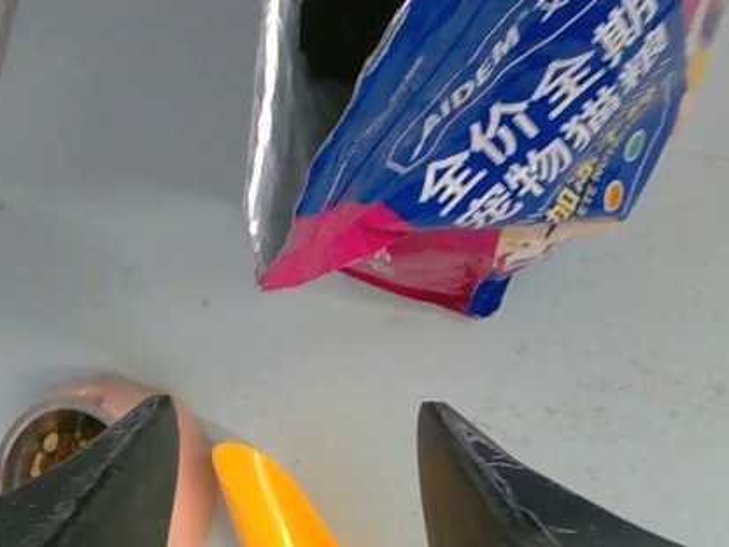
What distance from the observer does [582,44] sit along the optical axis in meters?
0.211

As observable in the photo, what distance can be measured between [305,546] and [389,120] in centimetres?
32.0

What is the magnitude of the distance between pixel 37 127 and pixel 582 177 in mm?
469

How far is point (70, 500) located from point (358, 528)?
386 millimetres

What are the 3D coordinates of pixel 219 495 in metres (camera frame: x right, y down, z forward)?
(-0.097, 0.148, 0.490)

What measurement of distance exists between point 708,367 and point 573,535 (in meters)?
0.355

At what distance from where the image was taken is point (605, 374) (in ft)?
1.369

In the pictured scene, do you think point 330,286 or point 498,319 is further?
point 330,286

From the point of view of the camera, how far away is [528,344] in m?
0.433

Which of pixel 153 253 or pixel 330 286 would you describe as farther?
pixel 153 253

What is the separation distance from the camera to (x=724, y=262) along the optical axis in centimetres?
40.6

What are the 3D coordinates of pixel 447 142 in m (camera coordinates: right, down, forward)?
(0.022, -0.035, 0.208)

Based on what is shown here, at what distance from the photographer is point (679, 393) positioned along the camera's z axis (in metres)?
0.405

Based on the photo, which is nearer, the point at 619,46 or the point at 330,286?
the point at 619,46

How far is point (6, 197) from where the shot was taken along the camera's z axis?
1.925 feet

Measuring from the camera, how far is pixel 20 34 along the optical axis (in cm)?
60.3

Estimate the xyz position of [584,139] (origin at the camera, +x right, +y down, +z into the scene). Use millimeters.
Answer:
(68, -42, 247)

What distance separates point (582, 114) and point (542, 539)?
177 mm

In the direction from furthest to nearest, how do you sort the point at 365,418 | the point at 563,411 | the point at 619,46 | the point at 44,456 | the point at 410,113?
the point at 44,456
the point at 365,418
the point at 563,411
the point at 619,46
the point at 410,113

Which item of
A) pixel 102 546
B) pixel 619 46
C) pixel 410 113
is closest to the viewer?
pixel 102 546

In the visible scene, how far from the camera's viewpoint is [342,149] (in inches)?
7.09

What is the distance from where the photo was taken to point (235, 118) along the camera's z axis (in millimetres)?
518

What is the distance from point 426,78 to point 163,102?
40.2cm
